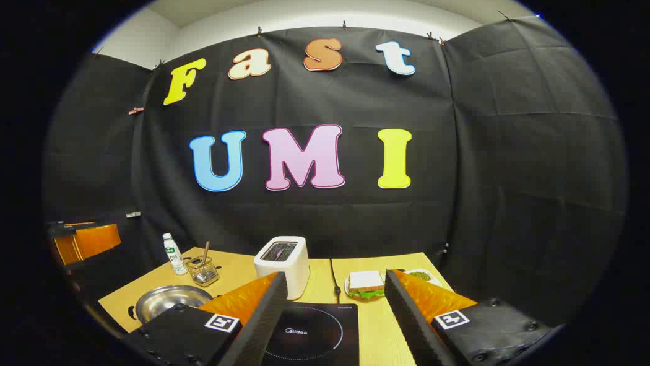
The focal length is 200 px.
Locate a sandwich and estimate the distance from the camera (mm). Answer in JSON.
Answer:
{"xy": [365, 283], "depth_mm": 515}

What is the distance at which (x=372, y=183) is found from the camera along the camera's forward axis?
0.90 meters

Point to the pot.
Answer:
(172, 301)

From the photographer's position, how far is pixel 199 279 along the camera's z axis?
527 millimetres

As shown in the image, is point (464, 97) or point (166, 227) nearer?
point (464, 97)

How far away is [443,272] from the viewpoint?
0.90 m

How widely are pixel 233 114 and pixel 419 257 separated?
44.19 inches

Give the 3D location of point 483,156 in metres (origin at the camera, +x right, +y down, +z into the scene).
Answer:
(0.733, -0.143, 0.703)

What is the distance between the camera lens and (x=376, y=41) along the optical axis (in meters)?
0.80

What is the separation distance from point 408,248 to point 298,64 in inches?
48.02

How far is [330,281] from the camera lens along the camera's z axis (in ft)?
2.01

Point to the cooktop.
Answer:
(311, 345)

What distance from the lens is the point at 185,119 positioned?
0.83 meters

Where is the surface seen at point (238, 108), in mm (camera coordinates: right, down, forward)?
(-432, -418, 861)

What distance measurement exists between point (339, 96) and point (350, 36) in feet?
1.51

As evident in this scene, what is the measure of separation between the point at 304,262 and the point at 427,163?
29.43 inches

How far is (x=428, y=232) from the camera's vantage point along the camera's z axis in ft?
3.03

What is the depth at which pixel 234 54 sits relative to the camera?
2.683 ft

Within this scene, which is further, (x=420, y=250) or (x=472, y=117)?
(x=420, y=250)

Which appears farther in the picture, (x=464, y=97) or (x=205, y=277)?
(x=464, y=97)
